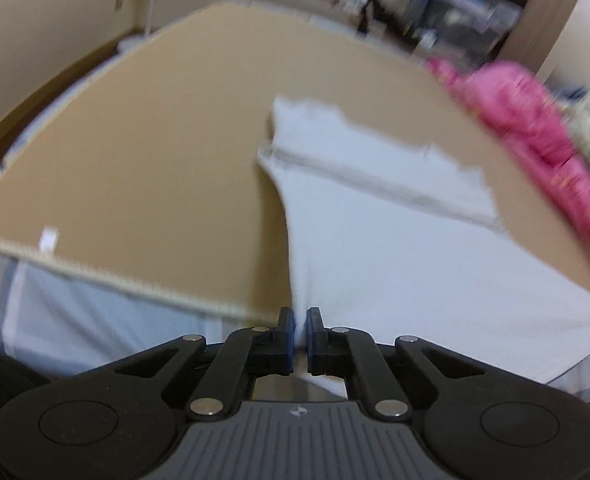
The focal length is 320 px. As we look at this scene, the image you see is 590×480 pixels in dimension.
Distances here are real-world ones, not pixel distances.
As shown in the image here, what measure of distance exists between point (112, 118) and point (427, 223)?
58.7 centimetres

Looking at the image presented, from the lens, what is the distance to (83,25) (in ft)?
4.040

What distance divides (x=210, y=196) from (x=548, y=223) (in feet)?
3.352

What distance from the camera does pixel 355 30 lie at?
6.036ft

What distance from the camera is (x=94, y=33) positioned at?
1.367 meters

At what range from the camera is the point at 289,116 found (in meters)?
0.581

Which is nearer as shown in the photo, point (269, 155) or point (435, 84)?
point (269, 155)

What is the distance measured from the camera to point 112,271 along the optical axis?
31.6cm

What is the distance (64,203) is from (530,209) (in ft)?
3.772

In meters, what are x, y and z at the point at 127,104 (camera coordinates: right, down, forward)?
(-0.325, -0.262, 0.515)

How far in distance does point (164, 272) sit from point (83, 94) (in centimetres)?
48.2

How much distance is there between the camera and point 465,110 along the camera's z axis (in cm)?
122.1

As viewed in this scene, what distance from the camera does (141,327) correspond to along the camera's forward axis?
293 millimetres

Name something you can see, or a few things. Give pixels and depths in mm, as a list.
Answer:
- tan quilted mat (149, 160): 438 mm
- pink garment (534, 126): 997 mm
- small white garment (395, 244): 443 mm
- bed stand cluttered shelves (437, 7): 1840 mm

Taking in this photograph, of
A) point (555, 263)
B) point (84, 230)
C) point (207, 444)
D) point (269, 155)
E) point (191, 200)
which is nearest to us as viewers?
point (207, 444)

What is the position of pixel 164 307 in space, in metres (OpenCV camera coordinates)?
(-0.140, 0.072, 0.315)

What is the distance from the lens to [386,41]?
6.186ft
